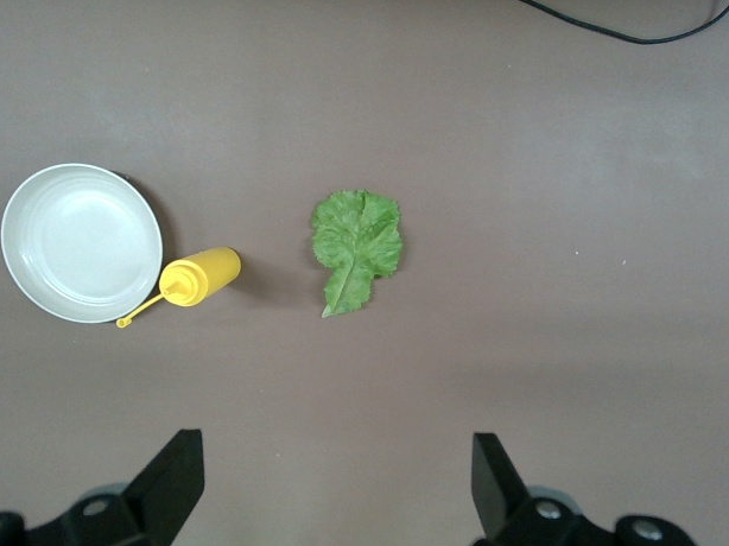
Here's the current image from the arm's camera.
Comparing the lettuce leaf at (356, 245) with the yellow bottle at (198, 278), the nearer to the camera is the yellow bottle.
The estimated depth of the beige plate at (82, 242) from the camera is 59 centimetres.
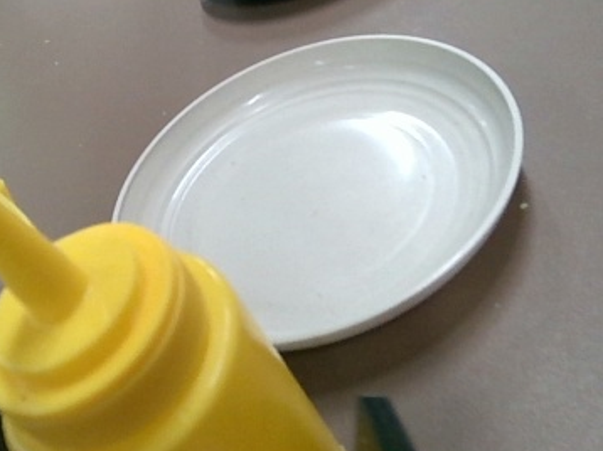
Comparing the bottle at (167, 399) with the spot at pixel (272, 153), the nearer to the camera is the bottle at (167, 399).
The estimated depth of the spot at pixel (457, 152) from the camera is 30 centimetres.
